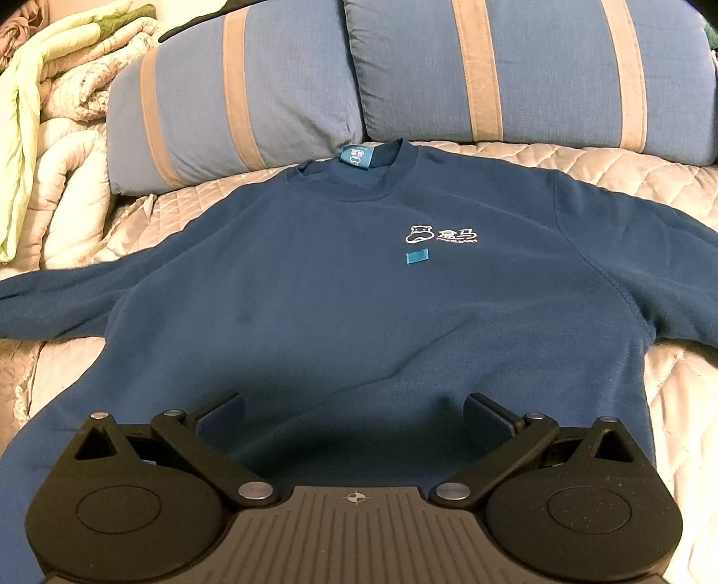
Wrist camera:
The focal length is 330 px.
Input: Who is nearer to the camera, the bed at (628, 171) or pixel (251, 129)?
Output: the bed at (628, 171)
Input: Who is nearer to the camera, the blue sweatshirt at (359, 306) or pixel (467, 338)?
Output: pixel (467, 338)
Input: Who is nearer to the camera, pixel (181, 106) or pixel (334, 389)?
Output: pixel (334, 389)
